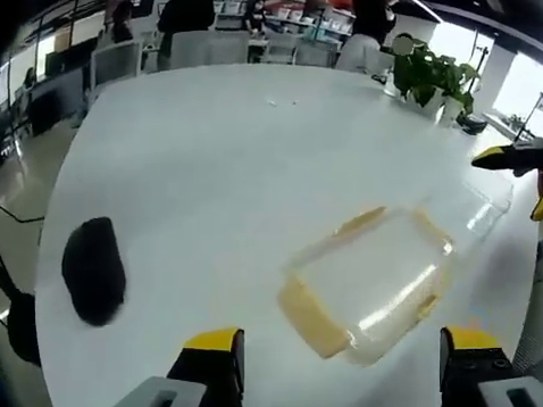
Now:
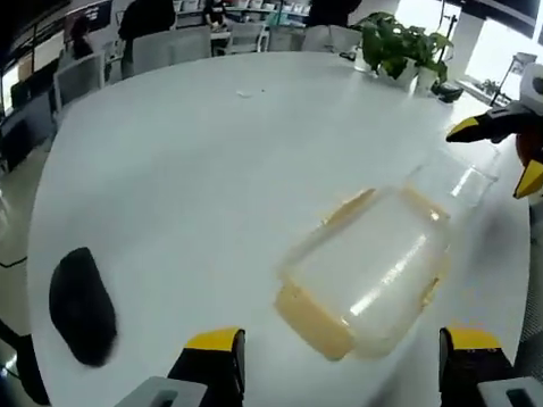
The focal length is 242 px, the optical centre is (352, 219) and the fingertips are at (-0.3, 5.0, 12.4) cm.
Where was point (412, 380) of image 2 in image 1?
[400, 389]
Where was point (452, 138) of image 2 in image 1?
[477, 162]
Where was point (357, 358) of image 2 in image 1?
[349, 362]
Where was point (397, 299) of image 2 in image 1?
[395, 310]
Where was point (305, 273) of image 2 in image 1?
[310, 276]
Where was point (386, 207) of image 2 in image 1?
[395, 226]
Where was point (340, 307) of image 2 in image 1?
[340, 311]
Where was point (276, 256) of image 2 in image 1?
[283, 257]
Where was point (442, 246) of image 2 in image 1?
[446, 267]
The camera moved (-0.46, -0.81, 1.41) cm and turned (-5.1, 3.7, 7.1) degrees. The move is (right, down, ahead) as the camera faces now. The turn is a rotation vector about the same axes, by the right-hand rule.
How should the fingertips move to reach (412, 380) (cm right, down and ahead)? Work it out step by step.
Same point in image 1: (400, 389)
Lens distortion: significant, but it mostly cancels in the depth
With the camera's turn undone = (400, 389) rotated by (5.1, -3.7, -7.1) degrees = (400, 351)
Shift in y = 351 - 380 = -29 px
Pixels from centre = 351 - 219 = 132 px
Depth = (focal length × move down - pixels from centre × move ahead) / shift = (242 × (-0.81) - 132 × 1.41) / (-29) = (-196.02 - 186.12) / (-29) = -382.14 / (-29) = 13.2 cm
Right of the camera ≈ 4.0 cm
Down from the camera ≈ 10.8 cm
From the fingertips = (right, down, depth) - fingertips = (4.0, 10.8, 13.2) - (-0.3, 5.0, 12.4) = (4.3, 5.8, 0.8) cm
Is that point where the fingertips would close? no
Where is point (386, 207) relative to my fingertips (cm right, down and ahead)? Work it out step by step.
Same point in image 1: (395, 226)
Lens distortion: small
With the camera's turn undone = (395, 226) rotated by (5.1, -3.7, -7.1) degrees = (378, 200)
Shift in x = 378 - 386 = -8 px, too small to triangulate
Depth ≈ 26.6 cm
Right of the camera = (x - centre x) × depth / focal length = (386 - 352) × 26.6 / 242 = 3.7 cm
Down from the camera = (y - centre y) × depth / focal length = (207 - 219) × 26.6 / 242 = -1.3 cm
From the fingertips = (right, down, depth) - fingertips = (3.7, -1.3, 26.6) - (-0.3, 5.0, 12.4) = (4.0, -6.3, 14.2) cm
Is that point where the fingertips would close? no
